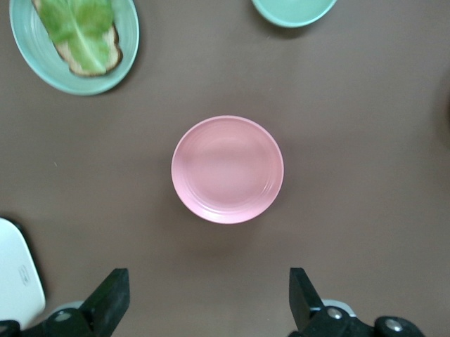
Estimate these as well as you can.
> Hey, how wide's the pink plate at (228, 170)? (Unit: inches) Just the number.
7.7
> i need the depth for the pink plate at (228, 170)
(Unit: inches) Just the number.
19.7
